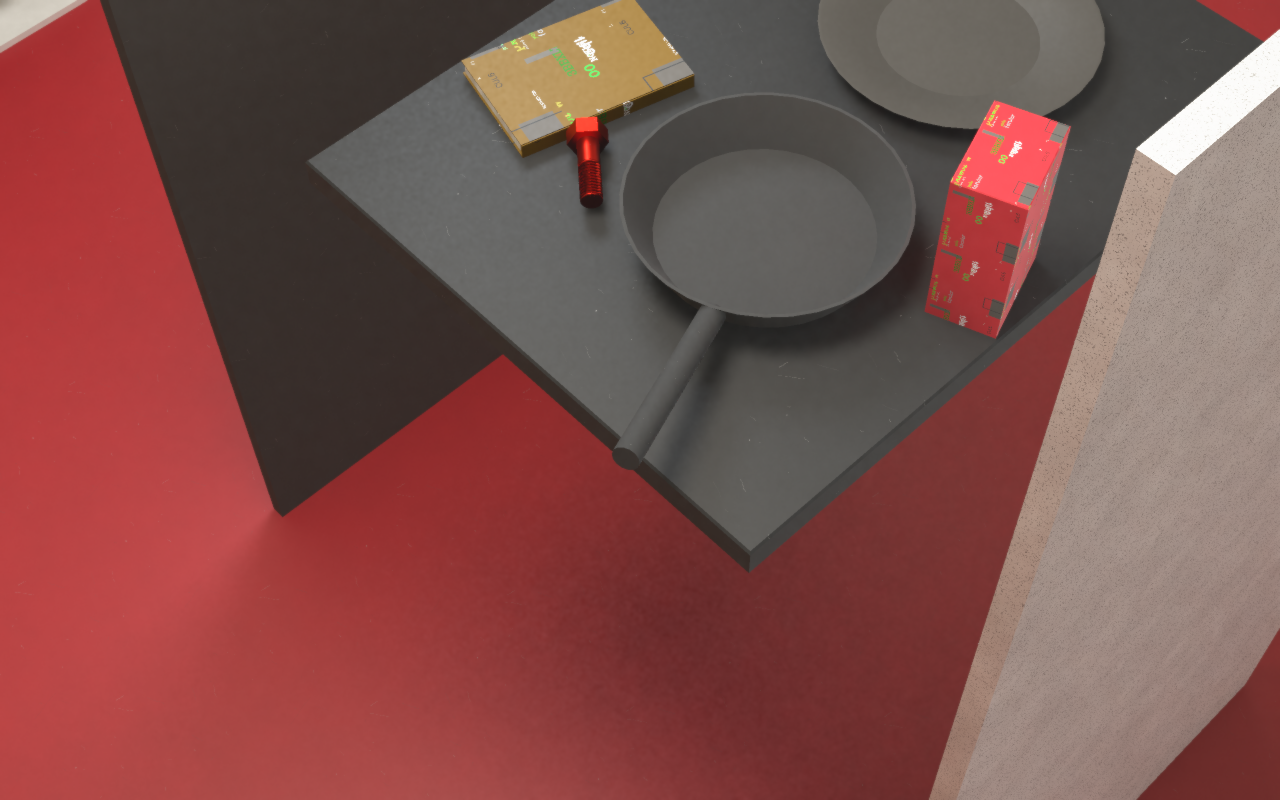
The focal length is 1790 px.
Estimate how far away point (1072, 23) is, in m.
1.608
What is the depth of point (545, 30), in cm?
160.6
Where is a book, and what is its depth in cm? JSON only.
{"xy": [577, 74], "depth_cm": 157.4}
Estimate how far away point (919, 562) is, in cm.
236.8
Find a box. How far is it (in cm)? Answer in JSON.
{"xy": [995, 217], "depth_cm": 131.8}
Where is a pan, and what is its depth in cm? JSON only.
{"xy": [758, 223], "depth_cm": 149.0}
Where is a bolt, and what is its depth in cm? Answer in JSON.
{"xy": [588, 152], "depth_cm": 150.9}
